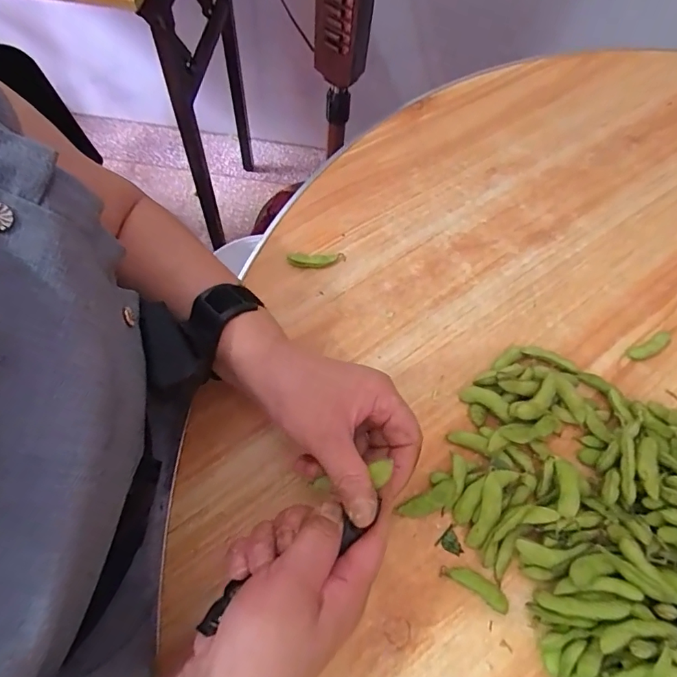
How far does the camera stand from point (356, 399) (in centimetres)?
27.9

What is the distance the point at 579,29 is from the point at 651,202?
1.127 meters

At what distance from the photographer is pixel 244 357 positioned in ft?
0.963

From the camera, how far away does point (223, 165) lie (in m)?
1.555

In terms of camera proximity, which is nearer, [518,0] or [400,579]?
[400,579]

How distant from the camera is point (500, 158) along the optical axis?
1.706 feet

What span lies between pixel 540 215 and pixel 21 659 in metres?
0.514

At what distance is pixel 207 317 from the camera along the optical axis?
313mm

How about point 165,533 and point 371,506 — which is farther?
point 165,533

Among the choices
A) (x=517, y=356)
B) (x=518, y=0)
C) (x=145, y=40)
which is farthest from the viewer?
(x=145, y=40)

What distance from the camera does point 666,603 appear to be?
0.290 meters

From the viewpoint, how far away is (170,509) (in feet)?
1.097

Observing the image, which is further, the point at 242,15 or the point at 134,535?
the point at 242,15

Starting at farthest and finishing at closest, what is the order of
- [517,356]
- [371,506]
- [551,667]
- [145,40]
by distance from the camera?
1. [145,40]
2. [517,356]
3. [551,667]
4. [371,506]

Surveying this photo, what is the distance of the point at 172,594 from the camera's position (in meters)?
0.311

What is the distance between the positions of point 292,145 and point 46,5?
2.592 ft

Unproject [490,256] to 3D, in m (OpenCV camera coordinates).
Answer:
(0.149, -0.081, 0.451)

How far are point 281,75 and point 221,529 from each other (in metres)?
1.486

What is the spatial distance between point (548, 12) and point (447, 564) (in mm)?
1455

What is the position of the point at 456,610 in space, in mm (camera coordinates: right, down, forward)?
(82, 187, 316)

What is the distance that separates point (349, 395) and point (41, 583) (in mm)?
171

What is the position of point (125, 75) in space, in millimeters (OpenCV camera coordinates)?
(-671, -832, 1451)

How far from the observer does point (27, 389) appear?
199mm
